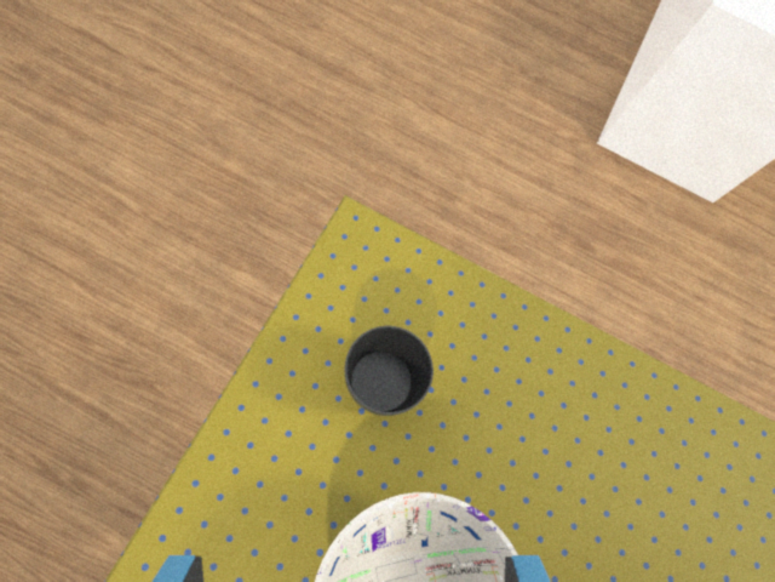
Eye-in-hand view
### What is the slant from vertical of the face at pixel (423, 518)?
33°

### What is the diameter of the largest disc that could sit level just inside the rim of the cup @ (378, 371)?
5.0 cm

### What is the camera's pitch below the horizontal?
70°

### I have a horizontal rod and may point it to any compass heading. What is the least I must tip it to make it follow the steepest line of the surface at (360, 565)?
48°

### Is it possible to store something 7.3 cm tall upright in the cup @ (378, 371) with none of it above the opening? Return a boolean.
False

